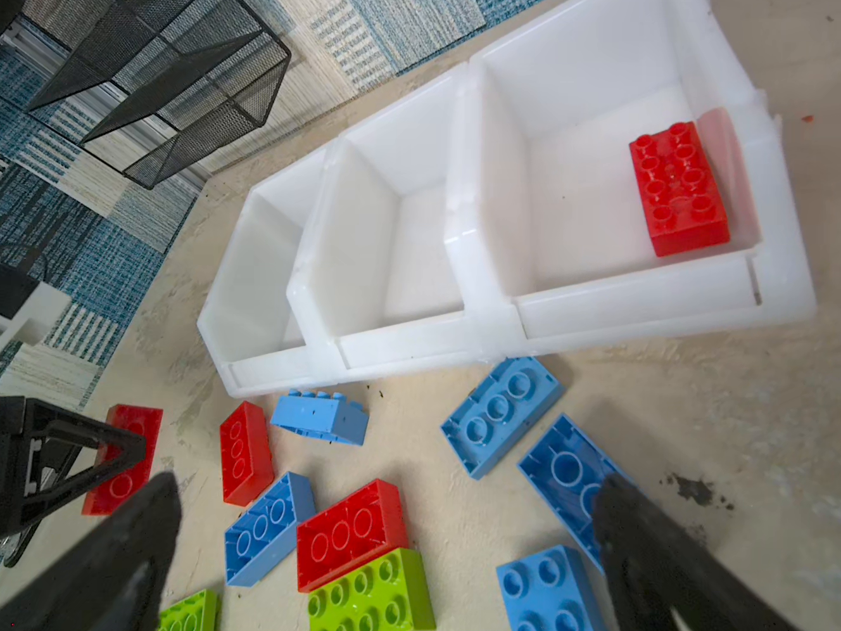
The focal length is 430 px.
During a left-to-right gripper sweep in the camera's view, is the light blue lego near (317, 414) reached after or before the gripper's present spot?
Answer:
before
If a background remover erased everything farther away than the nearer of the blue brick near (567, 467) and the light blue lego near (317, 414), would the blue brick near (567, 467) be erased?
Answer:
no
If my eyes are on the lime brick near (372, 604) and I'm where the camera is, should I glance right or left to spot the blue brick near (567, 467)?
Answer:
right
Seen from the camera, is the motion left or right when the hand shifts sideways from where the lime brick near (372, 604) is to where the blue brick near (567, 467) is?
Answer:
right
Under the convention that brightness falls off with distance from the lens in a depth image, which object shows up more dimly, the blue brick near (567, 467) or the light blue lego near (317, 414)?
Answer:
the light blue lego
